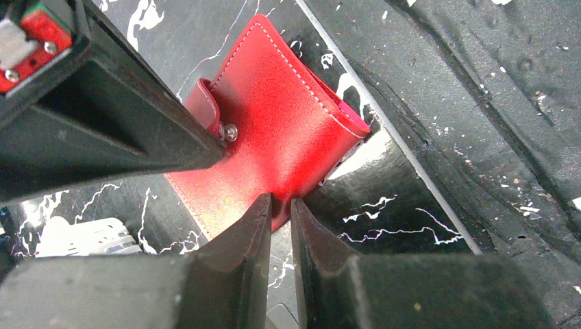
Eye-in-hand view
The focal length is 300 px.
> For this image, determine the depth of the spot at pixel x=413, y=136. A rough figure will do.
0.13 m.
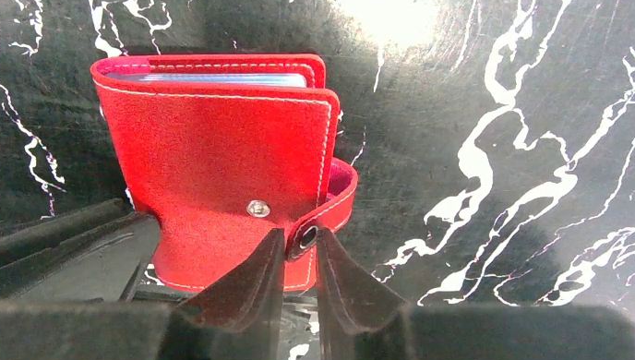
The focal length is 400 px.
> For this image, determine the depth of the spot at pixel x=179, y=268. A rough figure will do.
0.18 m.
